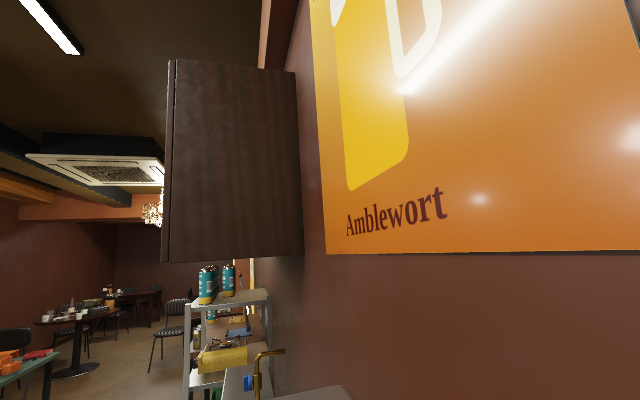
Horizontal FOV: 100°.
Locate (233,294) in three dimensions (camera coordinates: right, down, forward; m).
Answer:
(-0.497, 0.544, 1.557)

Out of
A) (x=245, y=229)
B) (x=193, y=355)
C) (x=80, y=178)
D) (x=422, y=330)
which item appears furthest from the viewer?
(x=80, y=178)

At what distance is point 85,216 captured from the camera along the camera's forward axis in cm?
439.8

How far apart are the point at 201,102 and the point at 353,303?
0.59 metres

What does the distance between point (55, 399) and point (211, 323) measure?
233.5 cm

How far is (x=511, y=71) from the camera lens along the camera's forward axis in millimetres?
147

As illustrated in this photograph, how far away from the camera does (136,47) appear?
1.48m

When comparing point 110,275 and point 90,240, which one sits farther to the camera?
point 110,275

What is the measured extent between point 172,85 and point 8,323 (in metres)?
5.76

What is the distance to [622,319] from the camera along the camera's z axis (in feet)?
0.35

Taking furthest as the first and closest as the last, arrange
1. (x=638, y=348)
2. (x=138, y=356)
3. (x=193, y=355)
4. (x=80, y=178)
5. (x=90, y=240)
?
(x=90, y=240)
(x=138, y=356)
(x=80, y=178)
(x=193, y=355)
(x=638, y=348)

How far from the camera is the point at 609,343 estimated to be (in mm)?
111

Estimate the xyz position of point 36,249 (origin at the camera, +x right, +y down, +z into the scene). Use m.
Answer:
(-4.744, 0.828, 4.531)

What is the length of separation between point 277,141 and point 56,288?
6.66 m

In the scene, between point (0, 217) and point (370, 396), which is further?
point (0, 217)

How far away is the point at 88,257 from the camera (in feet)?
19.81

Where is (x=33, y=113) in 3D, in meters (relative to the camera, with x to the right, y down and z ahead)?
(-2.161, -0.652, 2.042)

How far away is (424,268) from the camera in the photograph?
22.4 centimetres

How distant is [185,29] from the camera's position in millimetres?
1384

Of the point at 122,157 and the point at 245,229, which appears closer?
the point at 245,229

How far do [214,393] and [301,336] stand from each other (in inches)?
93.01

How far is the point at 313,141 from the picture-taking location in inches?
22.49

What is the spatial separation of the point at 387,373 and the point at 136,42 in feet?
6.14
